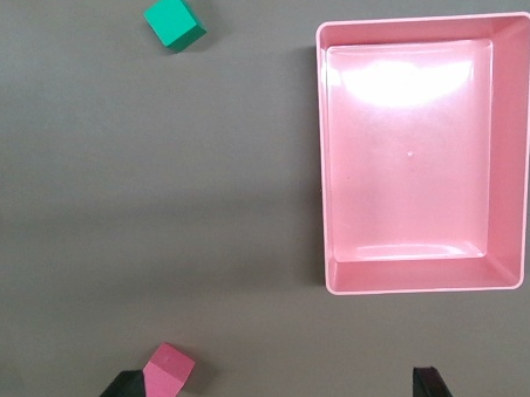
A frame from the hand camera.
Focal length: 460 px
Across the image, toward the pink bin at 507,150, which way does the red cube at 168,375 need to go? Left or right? right
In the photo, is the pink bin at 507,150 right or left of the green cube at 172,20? right
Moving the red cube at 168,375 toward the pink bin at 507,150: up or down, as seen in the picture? up
